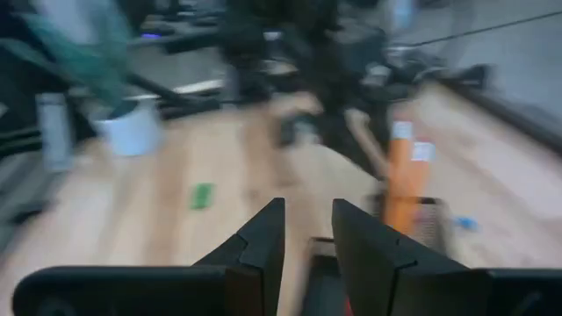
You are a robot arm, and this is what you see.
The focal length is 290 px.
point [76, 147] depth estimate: 57.3 cm
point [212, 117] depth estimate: 59.9 cm
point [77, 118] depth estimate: 57.3 cm
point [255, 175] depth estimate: 42.5 cm
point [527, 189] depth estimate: 33.3 cm
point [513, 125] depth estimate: 41.9 cm
